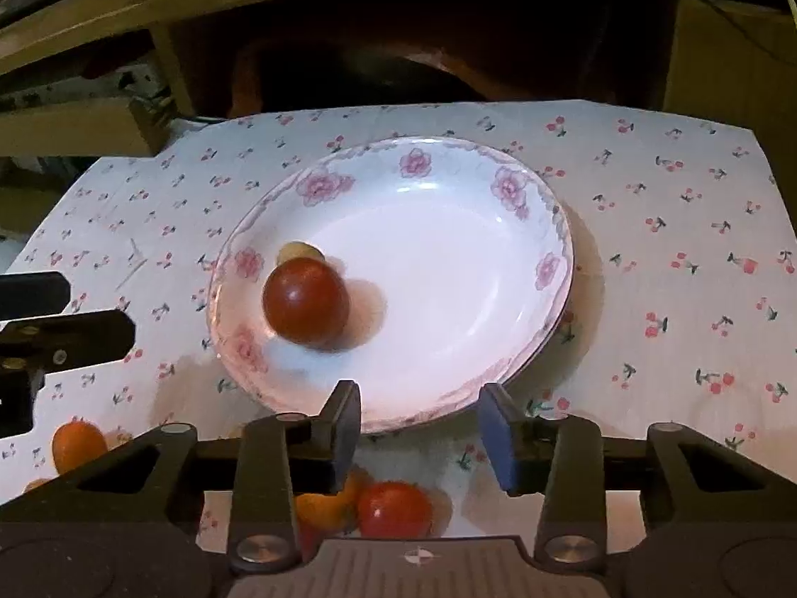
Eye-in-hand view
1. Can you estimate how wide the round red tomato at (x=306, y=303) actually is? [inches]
1.7 in
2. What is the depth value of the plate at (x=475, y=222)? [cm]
29.1 cm
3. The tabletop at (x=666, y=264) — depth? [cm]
26.2 cm
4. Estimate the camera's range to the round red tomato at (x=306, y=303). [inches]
9.4 in
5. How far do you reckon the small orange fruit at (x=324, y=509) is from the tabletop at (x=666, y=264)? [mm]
209 mm
